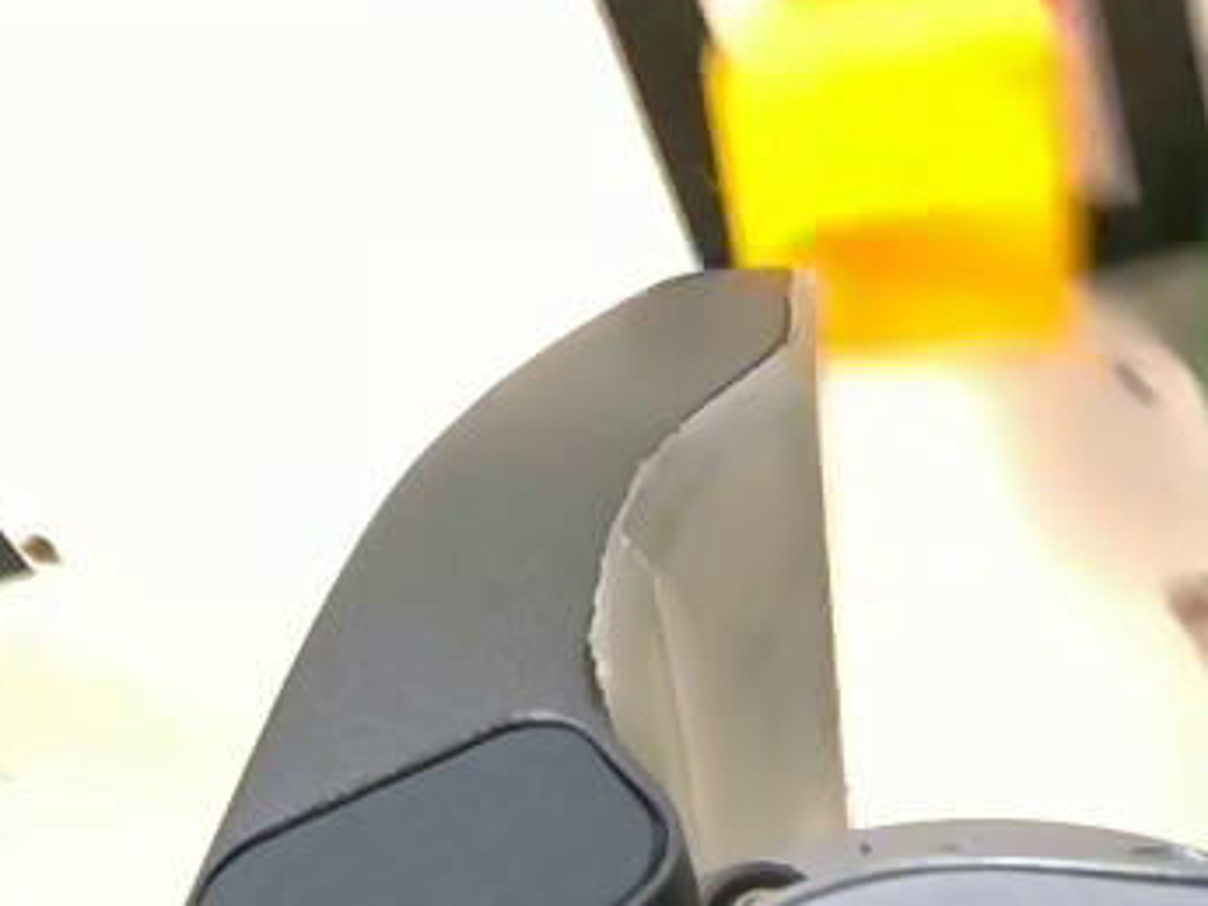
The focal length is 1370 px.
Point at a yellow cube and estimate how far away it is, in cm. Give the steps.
Position in the image: (880, 110)
Opposite edges: (723, 181), (1065, 148)
Size in the image = sqrt((1065 - 723)^2 + (181 - 148)^2) = 344 px
True size: about 4.0 cm
Depth = focal length * true size / size in the image = 1370 * 4.0 / 344 = 15.9 cm
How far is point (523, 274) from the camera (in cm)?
26.1
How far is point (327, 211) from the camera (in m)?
0.257
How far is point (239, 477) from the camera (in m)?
0.288
